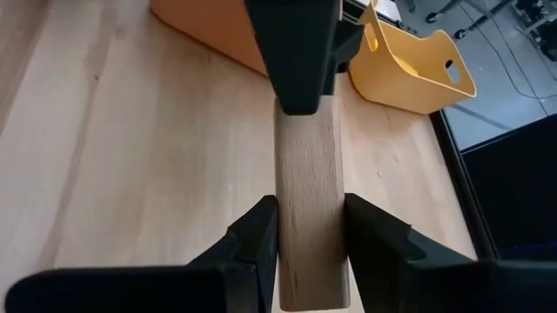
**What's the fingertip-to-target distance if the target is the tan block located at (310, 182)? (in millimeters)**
16mm

